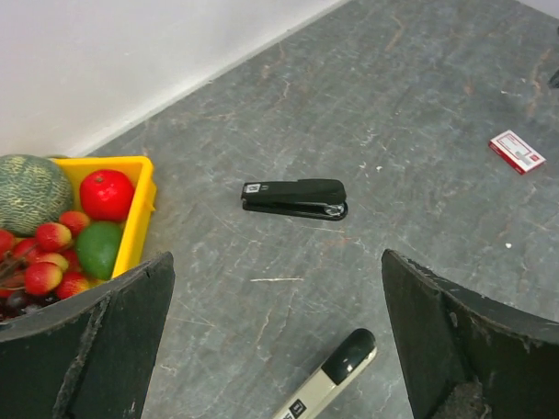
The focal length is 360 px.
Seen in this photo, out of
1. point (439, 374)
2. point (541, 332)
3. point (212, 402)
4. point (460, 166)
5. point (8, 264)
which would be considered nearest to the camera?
point (541, 332)

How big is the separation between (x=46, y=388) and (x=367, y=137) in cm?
56.6

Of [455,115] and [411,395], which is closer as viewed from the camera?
[411,395]

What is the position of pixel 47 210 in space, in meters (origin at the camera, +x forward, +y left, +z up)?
(0.480, 0.311, -0.002)

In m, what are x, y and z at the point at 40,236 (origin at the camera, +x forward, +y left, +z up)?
(0.454, 0.302, -0.034)

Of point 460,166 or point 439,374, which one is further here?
point 460,166

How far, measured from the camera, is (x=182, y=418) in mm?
407

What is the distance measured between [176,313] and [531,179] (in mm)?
534

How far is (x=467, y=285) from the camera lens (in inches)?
17.69

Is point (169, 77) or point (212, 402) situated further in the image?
point (169, 77)

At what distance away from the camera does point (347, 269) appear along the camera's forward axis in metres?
0.475

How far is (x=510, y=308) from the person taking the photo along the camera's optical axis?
0.086 metres

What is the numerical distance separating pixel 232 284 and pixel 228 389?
127 mm

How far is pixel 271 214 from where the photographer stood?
52.8 centimetres

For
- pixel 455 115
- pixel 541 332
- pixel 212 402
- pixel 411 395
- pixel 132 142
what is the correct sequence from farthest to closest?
1. pixel 132 142
2. pixel 455 115
3. pixel 212 402
4. pixel 411 395
5. pixel 541 332

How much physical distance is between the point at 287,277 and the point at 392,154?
25.3 centimetres

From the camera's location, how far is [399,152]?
561mm

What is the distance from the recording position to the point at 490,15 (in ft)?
2.309

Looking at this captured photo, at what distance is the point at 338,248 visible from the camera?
0.492 meters

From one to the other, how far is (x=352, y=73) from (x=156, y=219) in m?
0.428

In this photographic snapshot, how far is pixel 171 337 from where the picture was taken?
45.4cm

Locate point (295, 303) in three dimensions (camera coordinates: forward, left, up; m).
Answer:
(0.460, -0.020, -0.121)

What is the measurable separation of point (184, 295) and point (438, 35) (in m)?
0.656
